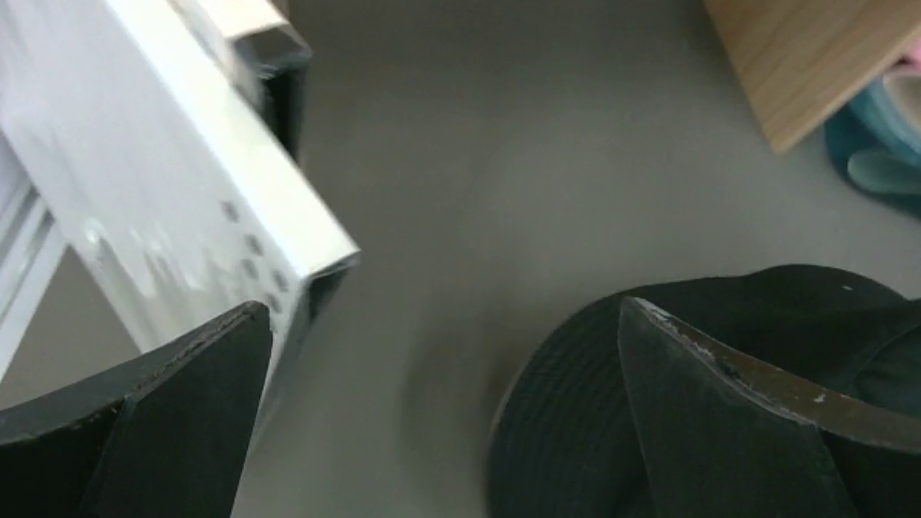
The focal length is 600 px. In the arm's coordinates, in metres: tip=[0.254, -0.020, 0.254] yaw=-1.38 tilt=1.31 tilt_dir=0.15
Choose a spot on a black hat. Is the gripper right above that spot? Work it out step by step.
Black hat: at (575, 504)
Spot straight below the gripper: (400, 436)
Gap right in the image ≈ 0.071 m
Gap up in the image ≈ -0.041 m
Image right, in the arm's axes = (cos(yaw), sin(yaw)) = (cos(-1.38), sin(-1.38)) = (0.190, -0.982)
Image up, in the arm's axes = (-sin(yaw), cos(yaw)) = (0.982, 0.190)
Move = gap right × image right + gap up × image up = 0.071 × (0.190, -0.982) + (-0.041) × (0.982, 0.190) = (-0.027, -0.078) m
Goal = tip + move = (0.254, -0.020) + (-0.027, -0.078) = (0.227, -0.098) m
Distance to move = √((-0.027)² + (-0.078)²) = 0.083 m
Lined up (within 0.02 m)? 0.083 ≥ 0.02, so no
